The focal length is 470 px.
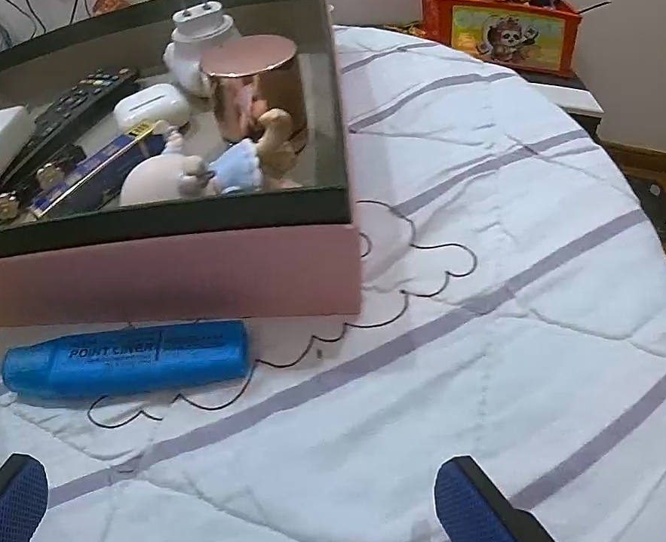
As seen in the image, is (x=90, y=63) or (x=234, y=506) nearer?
(x=234, y=506)

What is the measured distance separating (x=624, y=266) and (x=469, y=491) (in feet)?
0.47

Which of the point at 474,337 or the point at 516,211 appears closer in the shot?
the point at 474,337

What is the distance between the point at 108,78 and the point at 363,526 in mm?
315

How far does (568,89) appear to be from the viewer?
2.852 feet

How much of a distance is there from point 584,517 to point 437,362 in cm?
7.6

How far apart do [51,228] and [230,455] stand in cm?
9.8

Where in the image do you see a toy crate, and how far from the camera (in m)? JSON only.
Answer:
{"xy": [504, 16], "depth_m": 0.814}

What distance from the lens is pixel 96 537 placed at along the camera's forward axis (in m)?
0.12

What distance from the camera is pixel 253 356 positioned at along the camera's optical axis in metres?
0.16

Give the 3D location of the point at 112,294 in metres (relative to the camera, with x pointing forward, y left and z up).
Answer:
(0.160, 0.082, -0.007)

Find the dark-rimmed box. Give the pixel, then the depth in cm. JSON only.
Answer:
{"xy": [112, 280], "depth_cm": 15.4}

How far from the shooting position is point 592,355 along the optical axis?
0.16 metres

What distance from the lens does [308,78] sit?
0.28 meters

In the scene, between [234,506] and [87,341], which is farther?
[87,341]

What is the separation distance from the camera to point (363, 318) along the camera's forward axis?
0.17 m

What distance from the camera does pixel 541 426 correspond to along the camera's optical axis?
0.14m

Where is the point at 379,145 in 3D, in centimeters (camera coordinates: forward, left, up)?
(23.4, -2.6, 6.4)

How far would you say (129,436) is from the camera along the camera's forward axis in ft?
0.48
